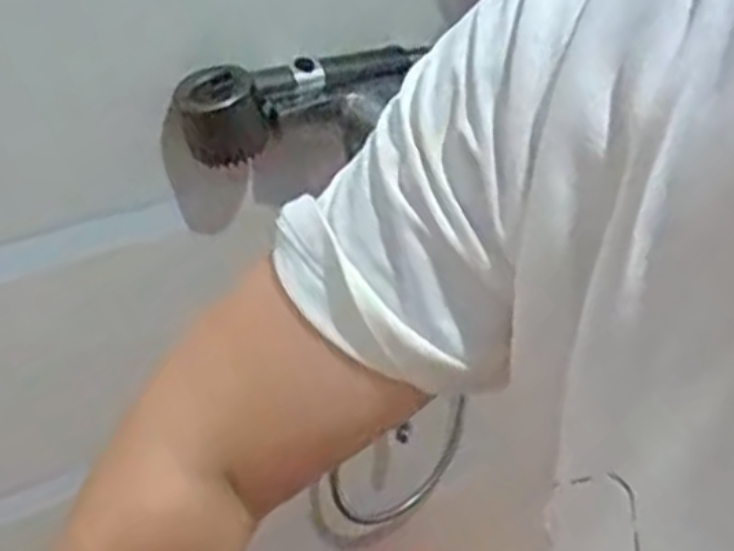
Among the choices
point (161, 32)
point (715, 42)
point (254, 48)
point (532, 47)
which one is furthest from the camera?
point (254, 48)

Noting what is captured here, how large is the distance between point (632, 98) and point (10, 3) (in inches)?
31.33

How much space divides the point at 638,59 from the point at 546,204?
4.8 cm

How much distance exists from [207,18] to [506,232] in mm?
996

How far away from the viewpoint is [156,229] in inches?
41.50

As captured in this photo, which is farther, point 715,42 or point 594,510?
point 594,510

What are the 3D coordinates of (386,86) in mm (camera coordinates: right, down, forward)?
(18, -178, 898)

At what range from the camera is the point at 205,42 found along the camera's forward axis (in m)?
1.231

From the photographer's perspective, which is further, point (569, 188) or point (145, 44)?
point (145, 44)

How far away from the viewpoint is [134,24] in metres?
1.109

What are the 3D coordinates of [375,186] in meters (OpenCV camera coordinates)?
(0.003, -0.029, 0.315)

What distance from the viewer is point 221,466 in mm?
345

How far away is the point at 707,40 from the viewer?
0.255 metres

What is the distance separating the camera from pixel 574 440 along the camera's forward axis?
29.7 centimetres

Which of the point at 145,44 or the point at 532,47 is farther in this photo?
the point at 145,44

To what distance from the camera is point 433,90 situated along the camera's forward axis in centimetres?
30.3

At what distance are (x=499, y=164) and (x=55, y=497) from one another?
0.947m

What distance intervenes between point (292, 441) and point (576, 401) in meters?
0.107

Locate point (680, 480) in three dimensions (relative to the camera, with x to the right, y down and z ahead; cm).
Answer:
(9.1, 5.9, 27.6)

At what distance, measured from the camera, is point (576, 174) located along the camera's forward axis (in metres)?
0.277

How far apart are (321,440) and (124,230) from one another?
724mm

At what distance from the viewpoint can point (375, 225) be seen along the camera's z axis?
0.315 m

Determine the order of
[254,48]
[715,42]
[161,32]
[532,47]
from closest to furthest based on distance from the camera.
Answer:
[715,42] < [532,47] < [161,32] < [254,48]
